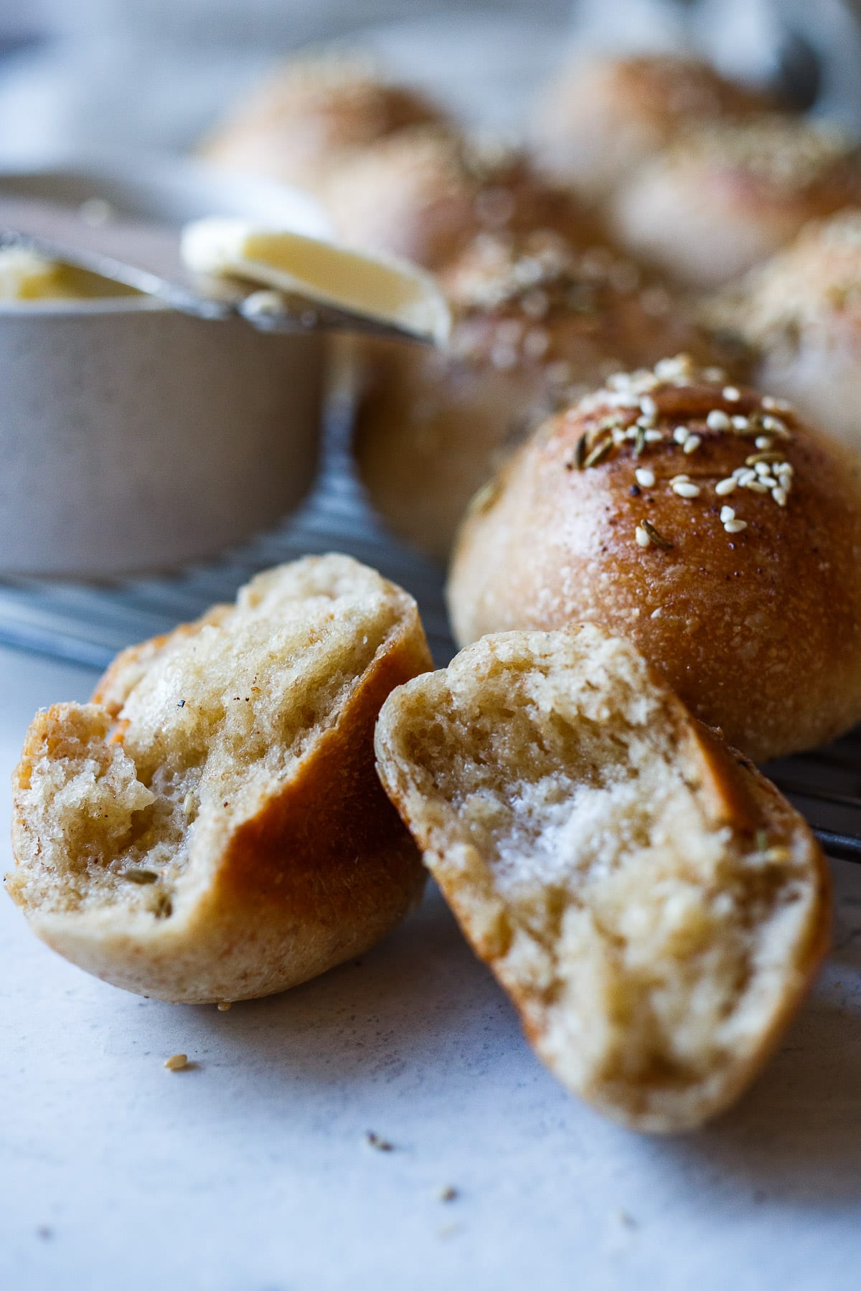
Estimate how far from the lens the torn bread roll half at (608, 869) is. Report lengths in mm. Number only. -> 232
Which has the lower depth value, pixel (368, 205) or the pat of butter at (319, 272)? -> pat of butter at (319, 272)
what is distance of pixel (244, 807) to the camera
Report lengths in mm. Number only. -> 244
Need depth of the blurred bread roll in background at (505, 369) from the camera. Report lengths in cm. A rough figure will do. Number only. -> 33
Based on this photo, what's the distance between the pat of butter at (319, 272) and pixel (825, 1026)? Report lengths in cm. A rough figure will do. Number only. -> 14
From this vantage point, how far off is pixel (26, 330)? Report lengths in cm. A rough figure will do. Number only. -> 30
